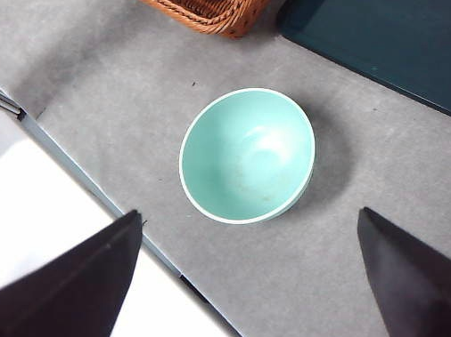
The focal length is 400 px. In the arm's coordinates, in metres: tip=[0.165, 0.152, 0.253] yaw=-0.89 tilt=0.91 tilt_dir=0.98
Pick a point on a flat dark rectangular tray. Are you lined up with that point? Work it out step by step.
Flat dark rectangular tray: pixel (421, 28)
Where the gripper would land if lowered vertically: (354, 294)
Error right in the image ≈ 0.090 m
Error up in the image ≈ 0.231 m
Image right, in the arm's axes = (cos(yaw), sin(yaw)) = (cos(-0.89), sin(-0.89)) = (0.629, -0.777)
Image up, in the arm's axes = (-sin(yaw), cos(yaw)) = (0.777, 0.629)
Move = error right × image right + error up × image up = 0.090 × (0.629, -0.777) + 0.231 × (0.777, 0.629) = (0.236, 0.075) m
Goal = tip + move = (0.165, 0.152) + (0.236, 0.075) = (0.401, 0.227) m
Distance to move = √(0.236² + 0.075²) = 0.248 m
Lined up (within 0.02 m)? 0.248 ≥ 0.02, so no
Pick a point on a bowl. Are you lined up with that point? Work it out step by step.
Bowl: pixel (248, 154)
Where the gripper would land if lowered vertically: (354, 294)
Error right in the image ≈ -0.084 m
Error up in the image ≈ 0.128 m
Image right, in the arm's axes = (cos(yaw), sin(yaw)) = (cos(-0.89), sin(-0.89)) = (0.629, -0.777)
Image up, in the arm's axes = (-sin(yaw), cos(yaw)) = (0.777, 0.629)
Move = error right × image right + error up × image up = -0.084 × (0.629, -0.777) + 0.128 × (0.777, 0.629) = (0.047, 0.146) m
Goal = tip + move = (0.165, 0.152) + (0.047, 0.146) = (0.212, 0.298) m
Distance to move = √(0.047² + 0.146²) = 0.153 m
Lined up (within 0.02 m)? 0.153 ≥ 0.02, so no
